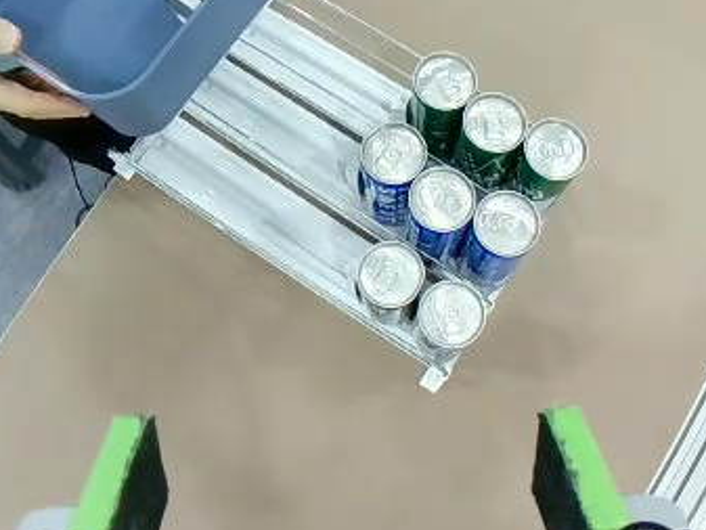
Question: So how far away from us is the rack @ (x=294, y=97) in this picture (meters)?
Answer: Around 0.734 meters

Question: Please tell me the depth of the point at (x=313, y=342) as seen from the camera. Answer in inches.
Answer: Around 27.2 inches

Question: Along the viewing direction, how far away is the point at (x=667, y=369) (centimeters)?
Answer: Around 67.3 centimeters

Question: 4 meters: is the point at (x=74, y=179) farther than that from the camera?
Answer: Nope

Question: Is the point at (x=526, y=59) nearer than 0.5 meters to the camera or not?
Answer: Nope

